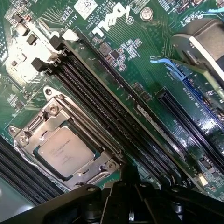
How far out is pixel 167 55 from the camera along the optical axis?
12.9 cm

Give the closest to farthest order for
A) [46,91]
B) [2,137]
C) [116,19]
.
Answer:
[116,19]
[46,91]
[2,137]

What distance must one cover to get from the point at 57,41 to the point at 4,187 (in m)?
0.170

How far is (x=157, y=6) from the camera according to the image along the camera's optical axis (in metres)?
0.119

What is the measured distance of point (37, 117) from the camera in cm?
15.7

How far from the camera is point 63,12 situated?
130mm

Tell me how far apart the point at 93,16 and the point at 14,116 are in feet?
0.364

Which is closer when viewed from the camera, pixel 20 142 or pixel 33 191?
pixel 20 142

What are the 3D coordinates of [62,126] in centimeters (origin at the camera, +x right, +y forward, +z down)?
(-4.1, 15.4, 1.2)

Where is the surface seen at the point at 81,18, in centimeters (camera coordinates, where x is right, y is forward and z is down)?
(-2.1, 12.9, -6.6)

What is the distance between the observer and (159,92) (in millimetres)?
134

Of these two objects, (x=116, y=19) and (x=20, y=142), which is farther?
(x=20, y=142)

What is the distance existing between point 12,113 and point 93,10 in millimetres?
112

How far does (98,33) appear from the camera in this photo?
131mm

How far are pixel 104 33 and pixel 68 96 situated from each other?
5.7 cm

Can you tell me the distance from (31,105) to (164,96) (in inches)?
4.36

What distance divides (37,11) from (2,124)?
105mm

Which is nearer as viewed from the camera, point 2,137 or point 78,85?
point 78,85

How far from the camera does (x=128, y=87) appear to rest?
139mm

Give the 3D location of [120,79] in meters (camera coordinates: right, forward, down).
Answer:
(0.006, 0.137, -0.024)

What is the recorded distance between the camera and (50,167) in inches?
6.86

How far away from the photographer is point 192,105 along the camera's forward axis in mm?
139

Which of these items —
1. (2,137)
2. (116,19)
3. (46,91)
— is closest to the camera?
(116,19)
